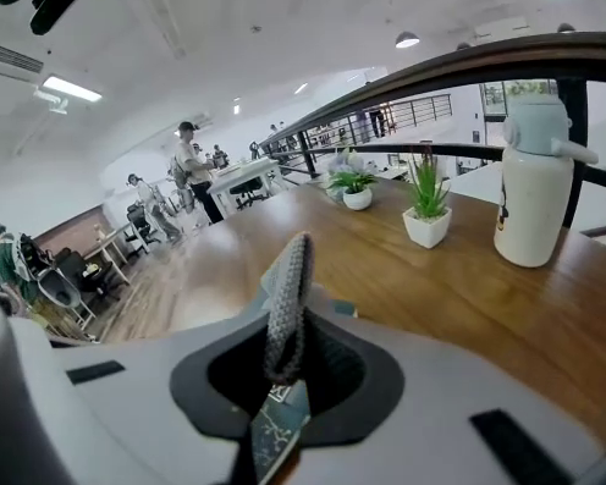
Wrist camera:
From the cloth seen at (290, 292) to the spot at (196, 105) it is 13.6ft.
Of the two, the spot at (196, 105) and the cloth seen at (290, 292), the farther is the spot at (196, 105).
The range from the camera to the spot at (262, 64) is 8.2ft.
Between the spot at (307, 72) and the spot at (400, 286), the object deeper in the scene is the spot at (307, 72).
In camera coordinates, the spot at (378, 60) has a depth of 10.0ft.
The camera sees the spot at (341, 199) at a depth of 1.5ft.
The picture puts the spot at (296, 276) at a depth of 0.3ft.
